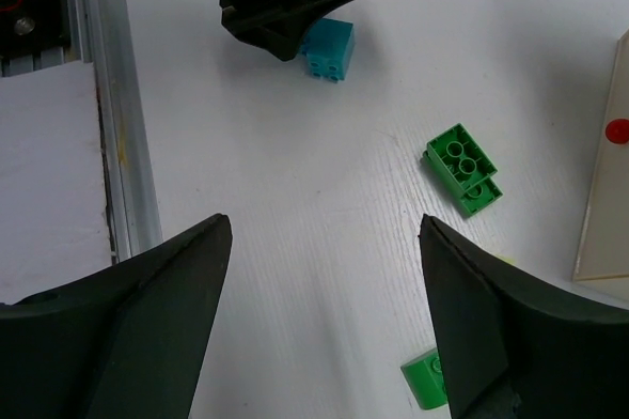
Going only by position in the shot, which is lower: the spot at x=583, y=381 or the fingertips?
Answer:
the spot at x=583, y=381
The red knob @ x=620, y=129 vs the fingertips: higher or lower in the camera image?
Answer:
higher
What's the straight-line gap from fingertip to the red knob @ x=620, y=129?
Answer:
26.8 centimeters
